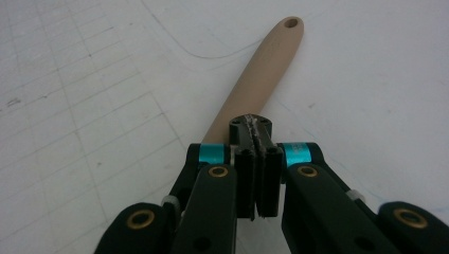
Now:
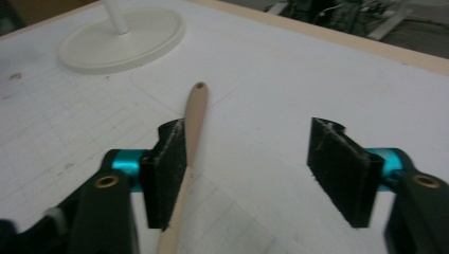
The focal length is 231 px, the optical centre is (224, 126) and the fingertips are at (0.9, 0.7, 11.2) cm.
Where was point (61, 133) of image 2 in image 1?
[20, 51]
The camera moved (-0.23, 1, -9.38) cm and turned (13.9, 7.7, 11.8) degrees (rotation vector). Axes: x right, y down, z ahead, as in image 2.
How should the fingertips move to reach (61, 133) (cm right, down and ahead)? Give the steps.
Same point in image 1: (20, 51)
Lens distortion: small
Without the rotation = (20, 51) rotated by (-13.9, -7.7, -11.8) degrees = (-43, 154)
Disparity in x = -43 − 61 = -104 px
Pixels from centre = -43 − 224 = -267 px
Depth = (focal length × move right − pixels from centre × move ahead) / disparity = (231 × (-0.23) − (-267) × (-9.38)) / (-104) = (-53.13 − 2504.46) / (-104) = -2557.59 / (-104) = 24.6 cm
Right of the camera = (x − centre x) × depth / focal length = (61 − 224) × 24.6 / 231 = -17.4 cm
Down from the camera = (y − centre y) × depth / focal length = (133 − 126) × 24.6 / 231 = 0.7 cm
From the fingertips = (right, down, depth) − fingertips = (-17.4, 0.7, 24.6) − (0.9, 0.7, 11.2) = (-18.3, 0.0, 13.4) cm
Between the fingers? no
